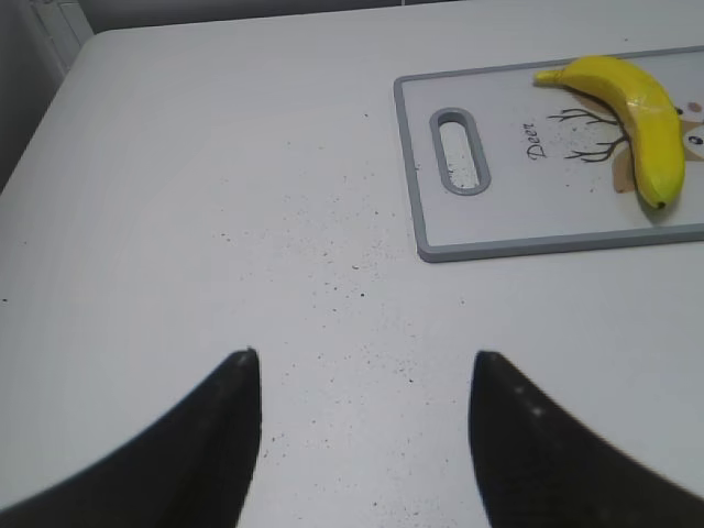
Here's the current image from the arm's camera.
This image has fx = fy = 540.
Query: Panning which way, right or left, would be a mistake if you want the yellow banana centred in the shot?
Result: left
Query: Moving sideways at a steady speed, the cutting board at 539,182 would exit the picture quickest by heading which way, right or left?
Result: right
